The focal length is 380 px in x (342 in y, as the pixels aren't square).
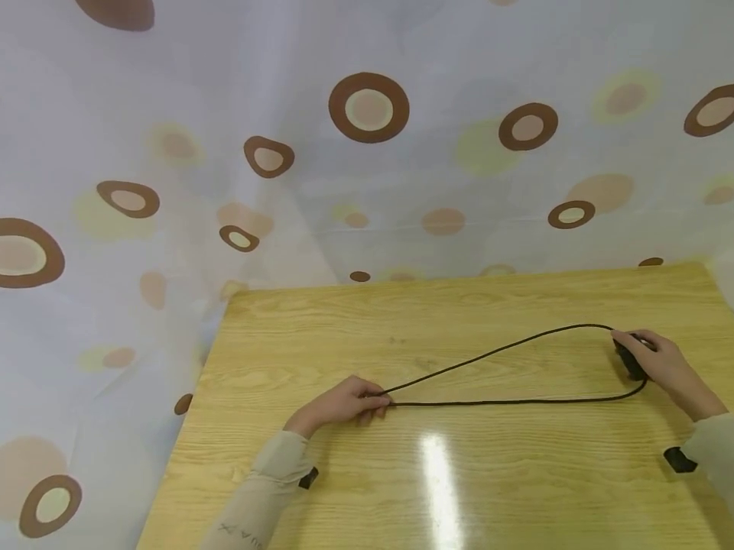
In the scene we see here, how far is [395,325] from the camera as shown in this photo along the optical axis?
752mm

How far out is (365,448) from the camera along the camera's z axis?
2.037 ft

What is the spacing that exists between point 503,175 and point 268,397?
1.929 ft

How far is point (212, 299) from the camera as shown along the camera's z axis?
0.825m

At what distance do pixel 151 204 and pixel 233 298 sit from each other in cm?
36.5

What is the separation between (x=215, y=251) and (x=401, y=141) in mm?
430

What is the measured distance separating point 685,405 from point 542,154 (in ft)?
1.334

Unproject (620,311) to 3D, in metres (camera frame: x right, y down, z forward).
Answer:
(0.467, 0.075, 0.658)

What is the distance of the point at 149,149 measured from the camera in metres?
0.533

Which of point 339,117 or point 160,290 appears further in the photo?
point 160,290

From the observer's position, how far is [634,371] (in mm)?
533

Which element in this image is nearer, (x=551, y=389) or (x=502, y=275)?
(x=551, y=389)

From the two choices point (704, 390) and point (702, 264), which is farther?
point (702, 264)

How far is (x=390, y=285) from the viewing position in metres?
0.821

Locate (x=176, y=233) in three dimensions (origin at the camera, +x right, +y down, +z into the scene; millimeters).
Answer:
(-319, -78, 671)

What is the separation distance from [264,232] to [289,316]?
219 mm

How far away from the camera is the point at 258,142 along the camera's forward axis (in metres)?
0.523

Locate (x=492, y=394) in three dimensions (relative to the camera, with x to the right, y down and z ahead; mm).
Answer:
(212, 224, 618)

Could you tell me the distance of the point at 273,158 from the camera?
54.1 centimetres

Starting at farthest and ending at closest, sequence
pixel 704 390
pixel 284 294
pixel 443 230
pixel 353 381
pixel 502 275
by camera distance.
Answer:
pixel 284 294
pixel 502 275
pixel 443 230
pixel 353 381
pixel 704 390

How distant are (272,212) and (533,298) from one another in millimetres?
520

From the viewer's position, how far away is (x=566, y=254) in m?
0.700

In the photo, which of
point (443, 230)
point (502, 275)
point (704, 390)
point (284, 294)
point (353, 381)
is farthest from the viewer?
point (284, 294)
